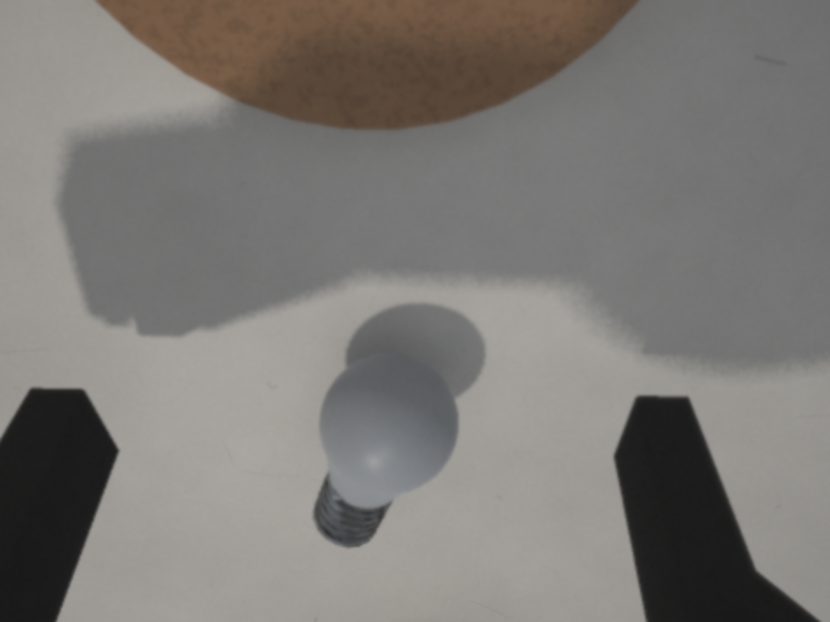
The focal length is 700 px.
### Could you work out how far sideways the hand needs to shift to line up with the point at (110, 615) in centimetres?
That's 7.6 cm to the left.

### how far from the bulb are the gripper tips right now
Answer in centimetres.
Around 0.4 cm to the bulb.

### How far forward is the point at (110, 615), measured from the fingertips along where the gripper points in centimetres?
Still 0.6 cm.

